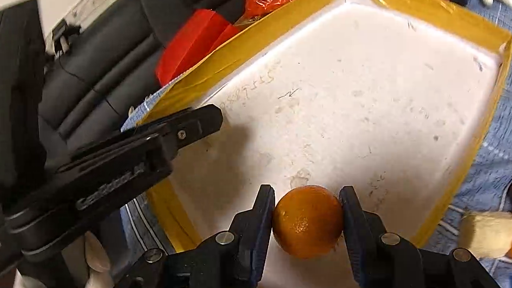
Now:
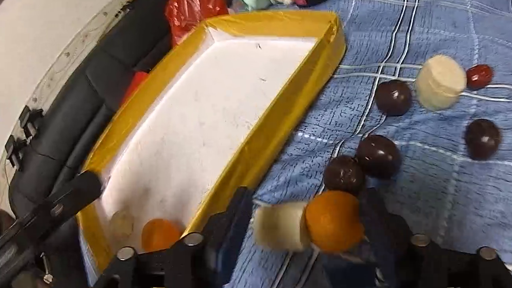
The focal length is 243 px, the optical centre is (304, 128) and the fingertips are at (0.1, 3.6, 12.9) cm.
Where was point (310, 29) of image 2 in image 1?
[479, 37]
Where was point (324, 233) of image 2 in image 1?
out of view
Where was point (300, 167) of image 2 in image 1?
[493, 177]
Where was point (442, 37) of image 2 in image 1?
out of view
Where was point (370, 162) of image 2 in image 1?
out of view
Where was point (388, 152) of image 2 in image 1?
out of view
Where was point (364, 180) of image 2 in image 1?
out of view
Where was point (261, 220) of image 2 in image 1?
[478, 225]
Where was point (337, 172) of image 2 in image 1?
out of view
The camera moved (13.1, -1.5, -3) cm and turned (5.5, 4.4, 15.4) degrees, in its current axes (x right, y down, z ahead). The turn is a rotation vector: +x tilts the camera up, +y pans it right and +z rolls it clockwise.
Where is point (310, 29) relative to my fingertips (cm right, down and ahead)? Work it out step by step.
In image 1: (479, 37)
Lens distortion: too large to triangulate
Depth by eye ≈ 24.6 cm
Right of the camera ≈ 0.7 cm
Down from the camera ≈ -10.6 cm
Offset = (right, down, depth) - fingertips = (0.7, -10.6, 24.6) - (0.1, 3.6, 12.9) = (0.6, -14.2, 11.7) cm
Between the fingers? no
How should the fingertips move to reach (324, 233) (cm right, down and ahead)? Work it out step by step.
In image 1: out of view, so can't triangulate
Depth by eye ≈ 11.4 cm
Right of the camera ≈ 1.0 cm
Down from the camera ≈ 5.3 cm
Offset = (right, down, depth) - fingertips = (1.0, 5.3, 11.4) - (0.1, 3.6, 12.9) = (0.9, 1.7, -1.5) cm
Between the fingers? maybe
